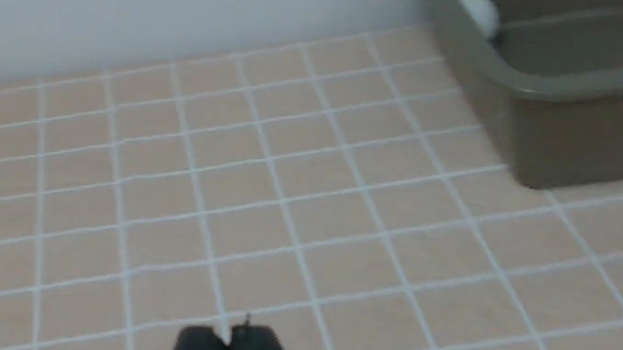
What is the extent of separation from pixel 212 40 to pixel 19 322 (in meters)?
0.272

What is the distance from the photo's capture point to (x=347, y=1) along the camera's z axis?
0.605 meters

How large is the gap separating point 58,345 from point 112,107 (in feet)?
0.660

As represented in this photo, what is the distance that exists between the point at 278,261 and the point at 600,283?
0.157m

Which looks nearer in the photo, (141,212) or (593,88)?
(593,88)

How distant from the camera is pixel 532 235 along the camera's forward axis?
17.76 inches

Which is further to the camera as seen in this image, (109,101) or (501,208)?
(109,101)

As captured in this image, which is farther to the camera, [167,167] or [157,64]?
[157,64]

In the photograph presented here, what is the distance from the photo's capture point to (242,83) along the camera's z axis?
22.26 inches

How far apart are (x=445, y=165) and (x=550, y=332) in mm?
126

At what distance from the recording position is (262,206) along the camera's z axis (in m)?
0.472

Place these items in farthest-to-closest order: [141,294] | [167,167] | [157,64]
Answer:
[157,64], [167,167], [141,294]

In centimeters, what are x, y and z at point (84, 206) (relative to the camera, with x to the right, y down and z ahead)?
(-13.2, 1.8, 47.5)

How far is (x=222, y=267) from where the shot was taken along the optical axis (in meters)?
0.436

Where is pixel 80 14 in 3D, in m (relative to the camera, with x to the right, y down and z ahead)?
(-0.161, -0.113, 0.568)

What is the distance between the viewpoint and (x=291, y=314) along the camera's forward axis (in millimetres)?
411

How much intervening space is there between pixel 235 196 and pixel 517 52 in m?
0.226

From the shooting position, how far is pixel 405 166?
49.6 centimetres

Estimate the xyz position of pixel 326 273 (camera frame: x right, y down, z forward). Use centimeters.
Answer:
(0.8, 5.1, 43.2)

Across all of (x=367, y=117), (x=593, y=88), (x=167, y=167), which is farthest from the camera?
(x=367, y=117)

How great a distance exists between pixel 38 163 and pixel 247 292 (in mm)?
175

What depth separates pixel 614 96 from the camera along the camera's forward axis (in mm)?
414

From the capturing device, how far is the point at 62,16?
22.28 inches
